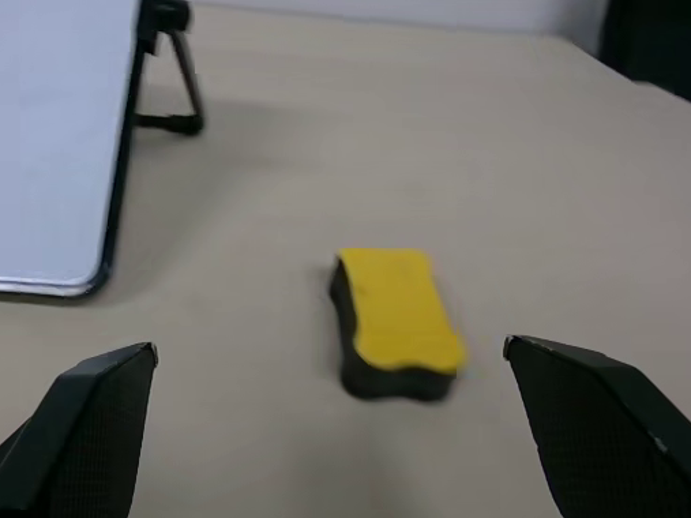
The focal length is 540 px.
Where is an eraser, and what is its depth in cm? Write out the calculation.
Location: (398, 312)
Opposite edges: (338, 325), (451, 325)
Size in the image = 451 - 338 = 113 px
Physical size ~ 3.9 cm
Depth = focal length * physical size / size in the image = 540 * 3.9 / 113 = 18.6 cm
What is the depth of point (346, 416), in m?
0.175
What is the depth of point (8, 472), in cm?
6.1
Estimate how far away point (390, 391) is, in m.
0.176
